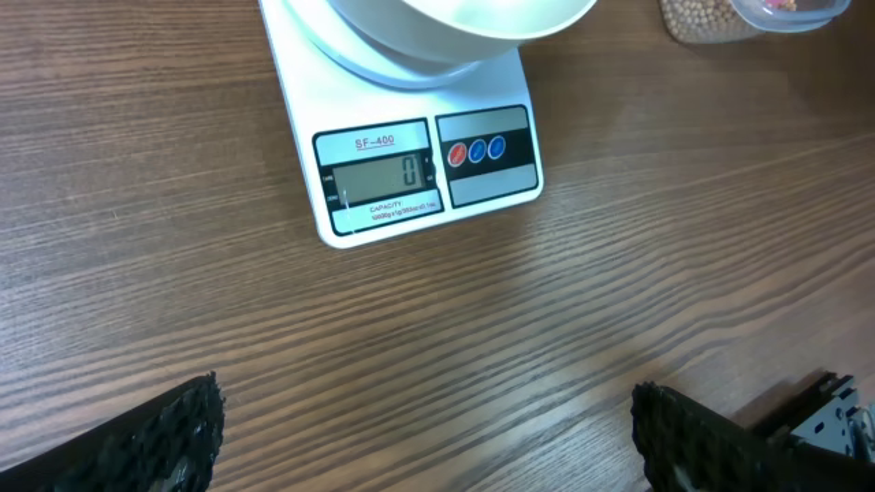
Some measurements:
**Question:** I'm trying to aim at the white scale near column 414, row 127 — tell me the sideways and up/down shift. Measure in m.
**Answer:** Left 0.01 metres and up 0.02 metres.

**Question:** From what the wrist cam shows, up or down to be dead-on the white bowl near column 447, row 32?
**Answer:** Up.

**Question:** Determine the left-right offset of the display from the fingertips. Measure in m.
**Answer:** Left 0.04 metres.

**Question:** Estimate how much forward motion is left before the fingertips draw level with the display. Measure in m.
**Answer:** 0.16 metres.

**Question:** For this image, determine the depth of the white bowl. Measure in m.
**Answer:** 0.18 metres.

